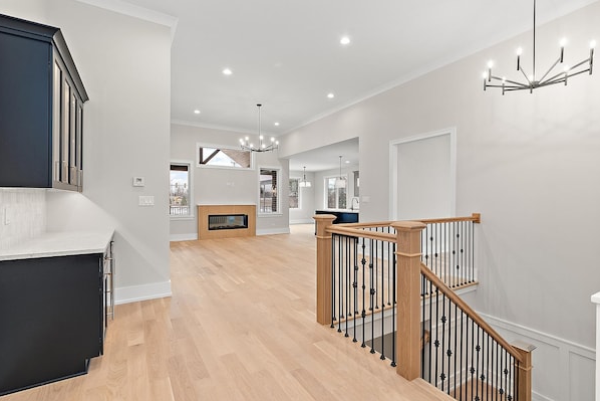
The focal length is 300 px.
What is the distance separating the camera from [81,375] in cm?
205

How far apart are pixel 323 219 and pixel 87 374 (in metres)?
2.16

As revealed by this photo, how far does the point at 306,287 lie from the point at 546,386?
3.22 meters

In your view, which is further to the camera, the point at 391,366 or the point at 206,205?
the point at 206,205

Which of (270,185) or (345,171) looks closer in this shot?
(270,185)

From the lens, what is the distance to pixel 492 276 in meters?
4.25

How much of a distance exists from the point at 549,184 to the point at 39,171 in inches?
197

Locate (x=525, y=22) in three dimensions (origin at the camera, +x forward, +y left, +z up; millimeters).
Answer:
(3782, -2835, 2237)

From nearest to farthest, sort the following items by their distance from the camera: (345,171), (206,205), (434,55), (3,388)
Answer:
(3,388)
(434,55)
(206,205)
(345,171)

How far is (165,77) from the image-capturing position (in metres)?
3.63

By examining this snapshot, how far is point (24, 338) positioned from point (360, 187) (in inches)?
221

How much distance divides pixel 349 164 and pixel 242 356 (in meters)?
11.2

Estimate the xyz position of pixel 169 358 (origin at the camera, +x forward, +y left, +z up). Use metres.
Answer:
(2.29, 1.00, -1.20)

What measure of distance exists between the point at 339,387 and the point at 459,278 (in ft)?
10.9

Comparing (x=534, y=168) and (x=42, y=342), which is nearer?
(x=42, y=342)

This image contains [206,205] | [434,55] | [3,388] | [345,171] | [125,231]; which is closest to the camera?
[3,388]

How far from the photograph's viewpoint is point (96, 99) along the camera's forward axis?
327cm

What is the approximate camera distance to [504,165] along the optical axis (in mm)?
4086

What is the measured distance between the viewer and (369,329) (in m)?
3.35

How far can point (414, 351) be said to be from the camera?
210 centimetres

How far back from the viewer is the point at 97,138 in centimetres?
328

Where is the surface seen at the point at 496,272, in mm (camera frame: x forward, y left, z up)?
(4206, -2730, -1007)

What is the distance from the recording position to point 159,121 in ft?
11.8
